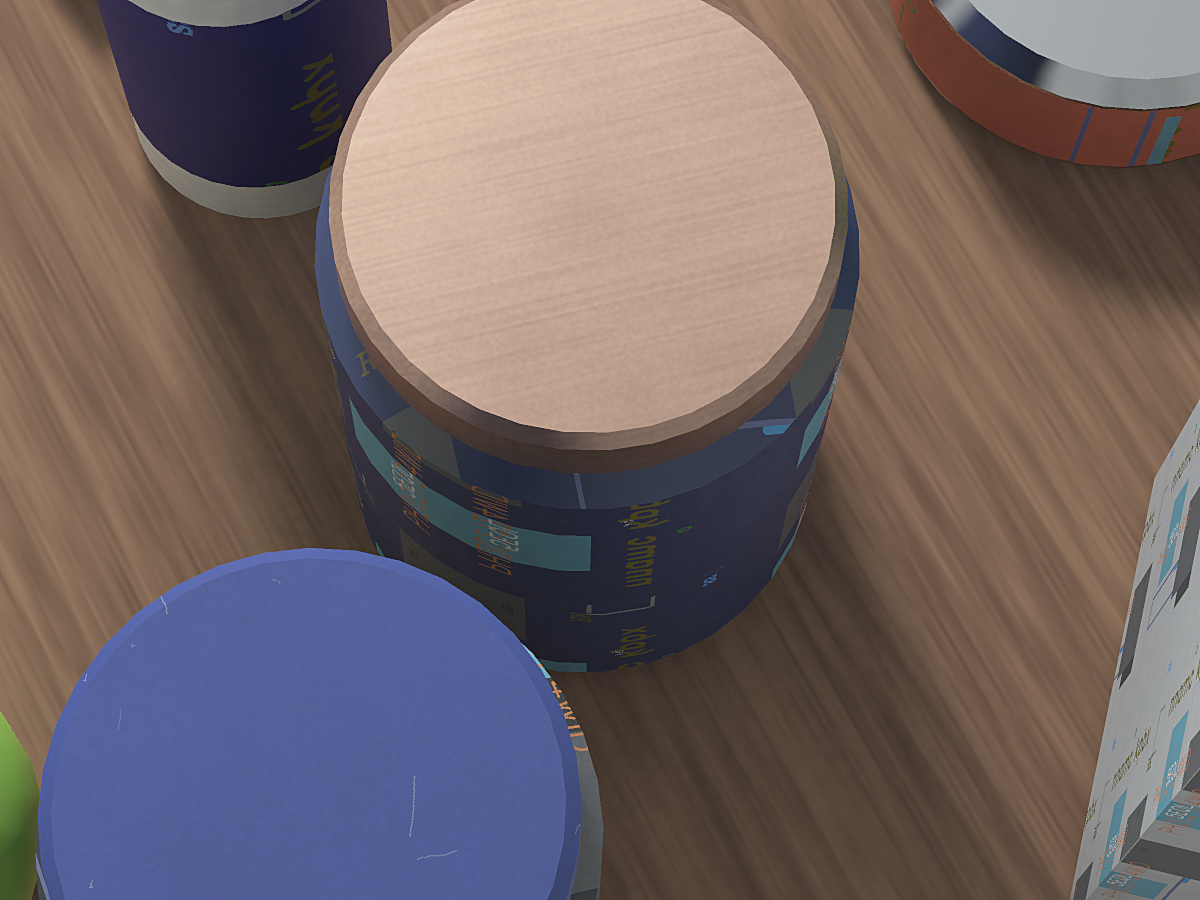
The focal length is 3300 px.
(1) Can you tell how far the jar at (588, 313) is from the camera?
Solution: 474 mm.
(2) What's the depth to the spot at pixel (494, 600)?
Solution: 545 mm.
(3) quick check: the spot at pixel (562, 180) or the spot at pixel (908, 77) closer to cam?
Solution: The spot at pixel (562, 180).
(4) Depth of the spot at pixel (500, 499) from the viewer?
Solution: 488 mm.
(5) I want to know how far the spot at pixel (382, 542) is from the camera.
Solution: 569 mm.
(6) How far is the spot at pixel (278, 224) from me, looking through this camera?
Solution: 611 mm.
(7) From this vantage point, how far off is the spot at pixel (56, 19)?
Solution: 623 mm.
